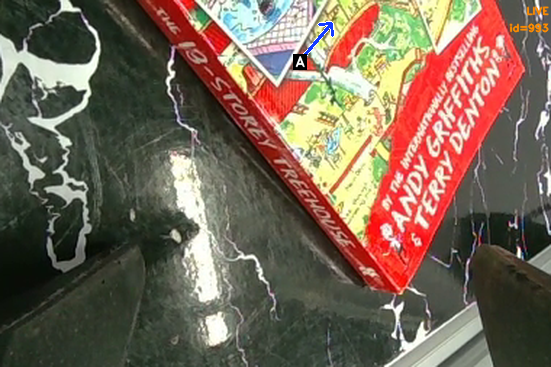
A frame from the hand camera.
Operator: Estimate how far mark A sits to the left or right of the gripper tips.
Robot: right by 0.6 centimeters
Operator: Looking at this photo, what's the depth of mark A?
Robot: 18.1 centimeters
